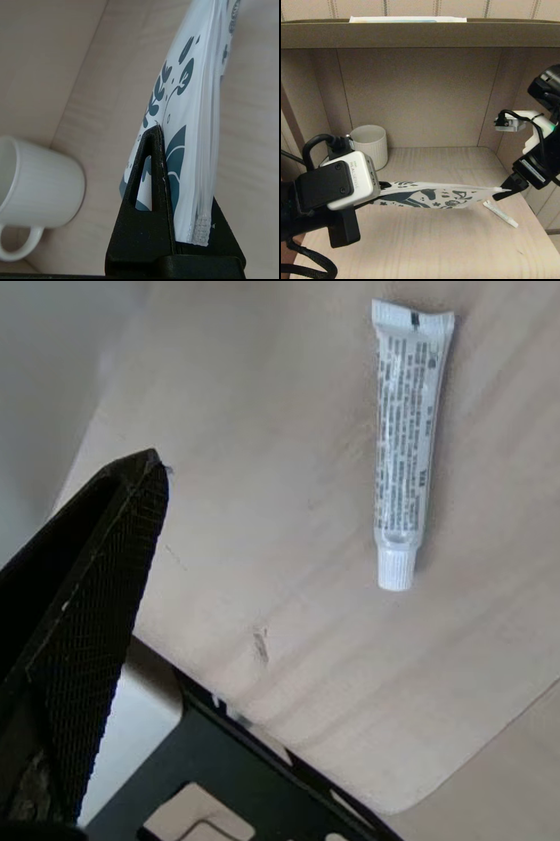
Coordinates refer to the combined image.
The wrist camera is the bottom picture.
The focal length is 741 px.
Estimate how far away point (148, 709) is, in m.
0.41
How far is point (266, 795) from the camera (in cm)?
42.4
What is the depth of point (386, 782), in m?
0.22
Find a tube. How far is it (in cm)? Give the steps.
Pixel: (405, 437)
Edges: (413, 308), (413, 577)
Apparent size = 577 - 308 = 269 px
Real size ~ 6.9 cm
Depth = focal length * real size / apparent size = 741 * 6.9 / 269 = 19.0 cm
